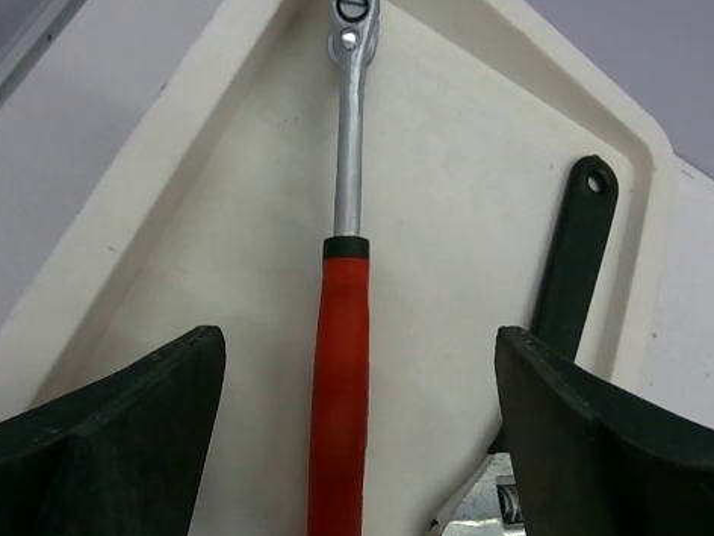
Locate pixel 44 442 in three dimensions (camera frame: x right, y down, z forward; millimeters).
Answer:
(-40, 22, 76)

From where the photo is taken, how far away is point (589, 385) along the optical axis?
10.1cm

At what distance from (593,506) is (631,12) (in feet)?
1.798

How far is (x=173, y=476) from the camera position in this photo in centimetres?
11.5

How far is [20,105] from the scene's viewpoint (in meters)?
0.431

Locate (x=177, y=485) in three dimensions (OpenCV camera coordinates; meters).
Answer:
(-0.035, 0.043, 0.118)

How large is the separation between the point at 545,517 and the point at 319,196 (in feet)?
0.459

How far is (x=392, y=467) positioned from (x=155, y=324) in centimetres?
9.0

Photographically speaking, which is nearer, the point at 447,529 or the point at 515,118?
the point at 447,529

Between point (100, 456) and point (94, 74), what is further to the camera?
point (94, 74)

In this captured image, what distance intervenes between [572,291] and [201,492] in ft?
0.499

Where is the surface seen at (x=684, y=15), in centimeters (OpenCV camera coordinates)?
(28.3, -21.7, 49.6)

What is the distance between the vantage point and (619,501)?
0.071 meters

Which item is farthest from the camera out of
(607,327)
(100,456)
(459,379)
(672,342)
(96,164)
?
(672,342)

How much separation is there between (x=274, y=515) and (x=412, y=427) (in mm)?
54

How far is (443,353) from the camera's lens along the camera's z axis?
215 mm

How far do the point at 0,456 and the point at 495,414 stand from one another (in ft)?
0.576

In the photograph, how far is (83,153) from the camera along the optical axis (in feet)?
1.421

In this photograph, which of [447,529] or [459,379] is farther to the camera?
[459,379]

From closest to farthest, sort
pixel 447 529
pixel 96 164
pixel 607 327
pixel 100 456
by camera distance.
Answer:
pixel 100 456 → pixel 447 529 → pixel 607 327 → pixel 96 164

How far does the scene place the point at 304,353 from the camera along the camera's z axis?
197mm

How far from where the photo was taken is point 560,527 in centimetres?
9.6

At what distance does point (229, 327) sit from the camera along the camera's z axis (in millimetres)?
191
